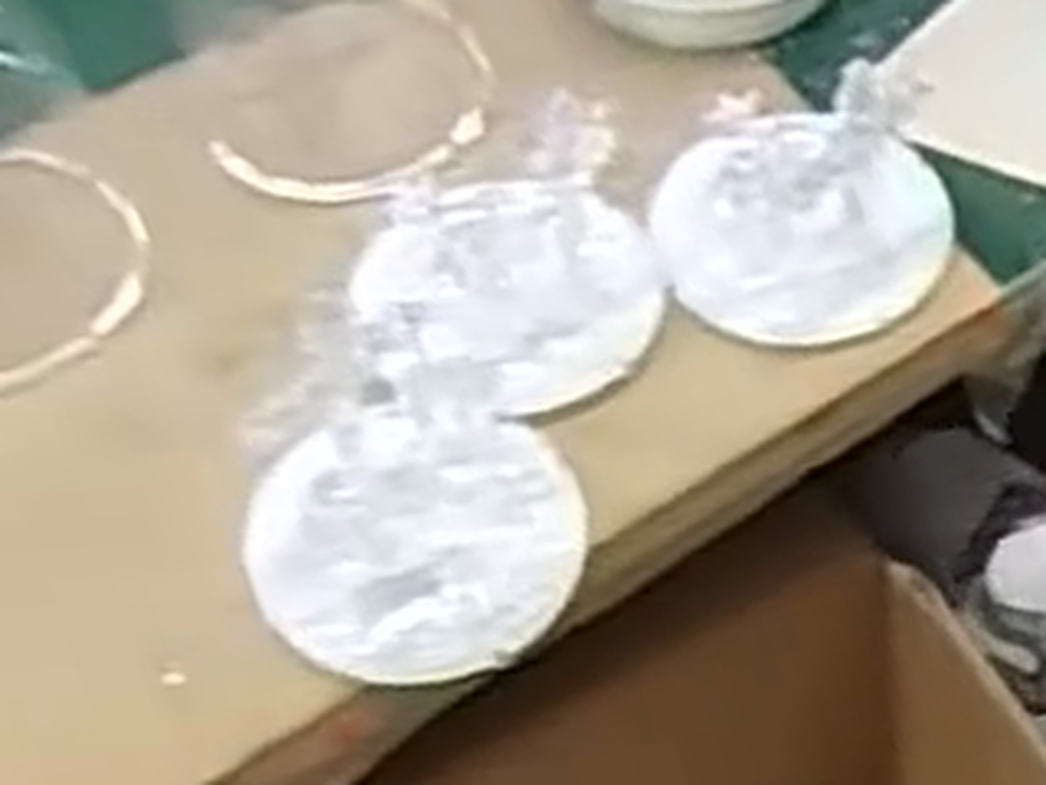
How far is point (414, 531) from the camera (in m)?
0.903
